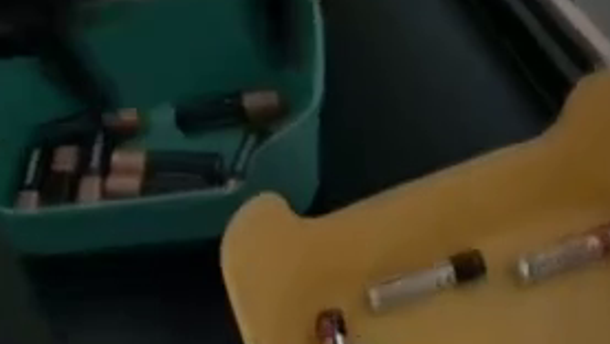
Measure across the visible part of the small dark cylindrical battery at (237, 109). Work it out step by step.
Physical size ≈ 4.9 cm
Edges: (178, 118), (283, 103)
Apparent size = √((283 − 178)² + (118 − 103)²) = 106 px
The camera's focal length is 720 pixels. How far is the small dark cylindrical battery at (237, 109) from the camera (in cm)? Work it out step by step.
Depth = focal length × physical size ÷ apparent size = 720 × 4.9 ÷ 106 = 33.3 cm
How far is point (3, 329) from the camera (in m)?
0.29
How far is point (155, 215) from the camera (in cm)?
27.4
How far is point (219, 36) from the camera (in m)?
0.32
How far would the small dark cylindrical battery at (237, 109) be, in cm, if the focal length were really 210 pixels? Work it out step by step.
Depth = focal length × physical size ÷ apparent size = 210 × 4.9 ÷ 106 = 9.7 cm
